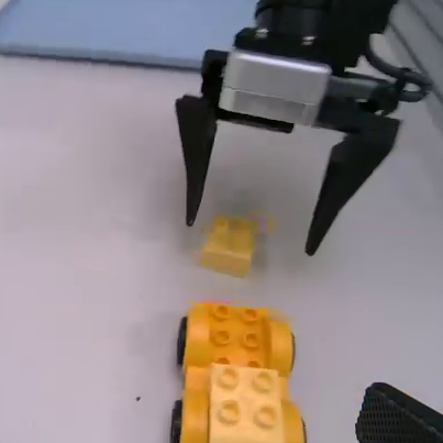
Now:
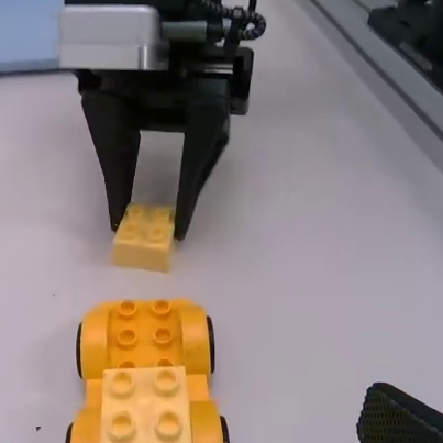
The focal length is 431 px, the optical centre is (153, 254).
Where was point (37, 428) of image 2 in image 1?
[137, 398]
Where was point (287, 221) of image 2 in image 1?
[354, 251]
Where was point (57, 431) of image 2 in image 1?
[155, 404]
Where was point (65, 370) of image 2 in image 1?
[158, 354]
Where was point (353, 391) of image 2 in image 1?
hidden
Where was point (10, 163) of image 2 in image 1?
[105, 154]
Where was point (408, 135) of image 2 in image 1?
out of view
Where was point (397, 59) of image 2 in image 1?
out of view
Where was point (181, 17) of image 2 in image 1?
moved
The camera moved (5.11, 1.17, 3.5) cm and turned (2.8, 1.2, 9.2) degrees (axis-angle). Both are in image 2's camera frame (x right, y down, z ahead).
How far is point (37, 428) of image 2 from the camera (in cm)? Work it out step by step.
Same point in image 1: (137, 398)
Lens distortion: small
With the camera's turn undone = (137, 398) rotated by (-2.8, -1.2, -9.2) degrees = (153, 423)
Shift in x = 153 − 37 = 116 px
Pixels from centre = 153 − 153 = 0 px
Depth = (focal length × move right − pixels from centre × move ahead) / shift = (431 × 5.11 − 0 × 3.5) / 116 = (2202.41 − 0) / 116 = 2202.41 / 116 = 19.0 cm
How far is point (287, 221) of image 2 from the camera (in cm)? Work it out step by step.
Same point in image 1: (354, 251)
Lens distortion: small
With the camera's turn undone = (354, 251) rotated by (-2.8, -1.2, -9.2) degrees = (342, 241)
Shift in x = 342 − 287 = 55 px
Pixels from centre = 342 − 153 = 189 px
Depth = (focal length × move right − pixels from centre × move ahead) / shift = (431 × 5.11 − 189 × 3.5) / 55 = (2202.41 − 661.5) / 55 = 1540.91 / 55 = 28.0 cm
